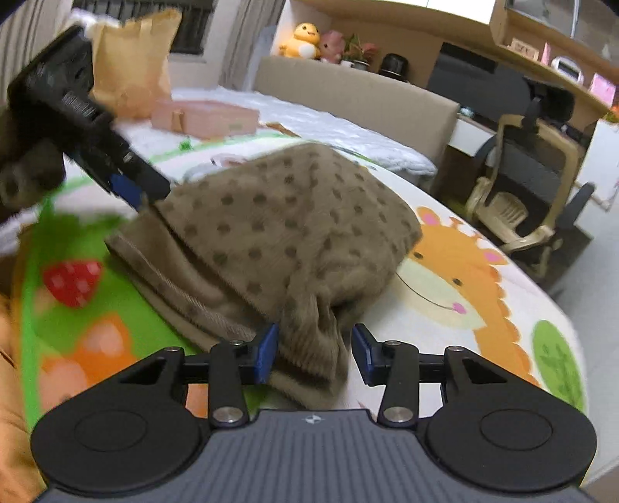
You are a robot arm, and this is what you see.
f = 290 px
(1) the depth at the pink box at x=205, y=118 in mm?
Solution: 516
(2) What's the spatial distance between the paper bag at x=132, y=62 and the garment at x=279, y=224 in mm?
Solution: 629
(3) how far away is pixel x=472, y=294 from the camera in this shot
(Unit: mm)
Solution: 307
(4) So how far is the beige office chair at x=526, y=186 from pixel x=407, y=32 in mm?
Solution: 1414
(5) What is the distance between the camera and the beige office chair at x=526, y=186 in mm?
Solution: 1065
